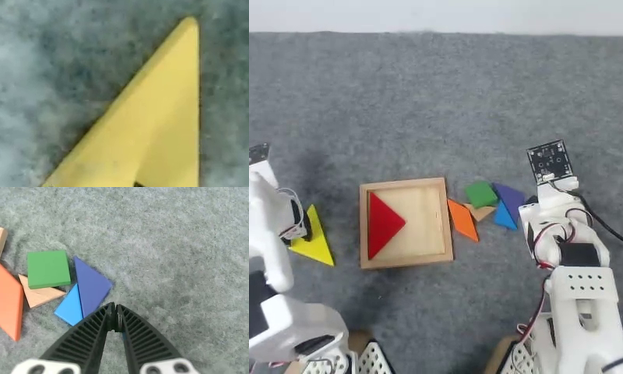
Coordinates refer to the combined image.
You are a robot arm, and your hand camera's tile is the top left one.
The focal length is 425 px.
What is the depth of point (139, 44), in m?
0.118
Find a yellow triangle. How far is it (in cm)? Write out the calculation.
Location: (145, 133)
Endpoints: (108, 107), (198, 184)
Span in pixels = √((198 - 108)² + (184 - 107)²) = 118 px
Physical span ≈ 3.9 cm
Distance = focal length × physical span / span in pixels = 425 × 3.9 / 118 = 14.0 cm
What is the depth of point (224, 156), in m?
0.136
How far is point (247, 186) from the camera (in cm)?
14.2
